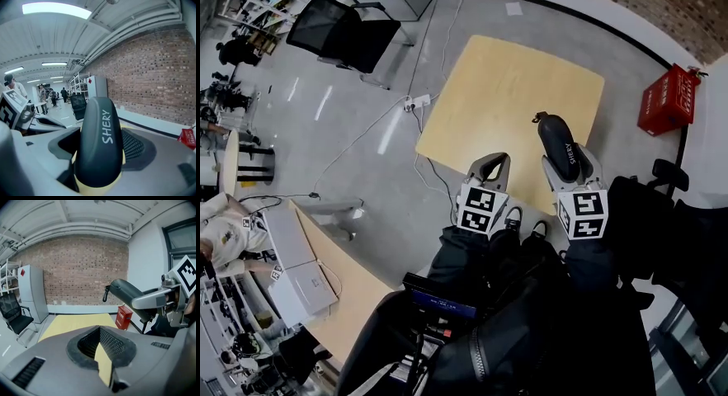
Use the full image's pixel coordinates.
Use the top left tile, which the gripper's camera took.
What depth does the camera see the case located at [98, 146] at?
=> Somewhere near 6.6 cm.
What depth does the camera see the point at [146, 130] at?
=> Somewhere near 115.0 cm.
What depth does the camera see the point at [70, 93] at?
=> Somewhere near 477.4 cm.
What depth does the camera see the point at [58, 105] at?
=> Somewhere near 429.2 cm.
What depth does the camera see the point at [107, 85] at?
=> Somewhere near 214.8 cm.
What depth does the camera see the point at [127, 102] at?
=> Somewhere near 160.6 cm.
